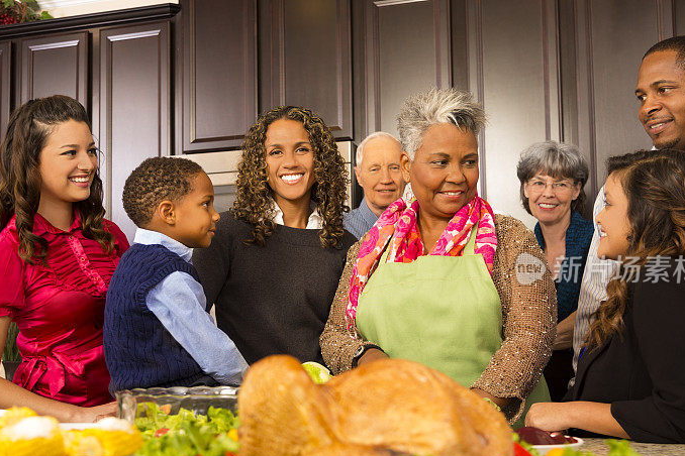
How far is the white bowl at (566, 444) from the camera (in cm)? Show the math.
Edge pixels: (532, 449), (583, 439)
Real span ≈ 6.9 cm
Span in pixels = √((583 − 532)² + (449 − 439)²) = 52 px
Focal length ≈ 720 px
Distance = focal length × real span / span in pixels = 720 × 6.9 / 52 = 95.5 cm
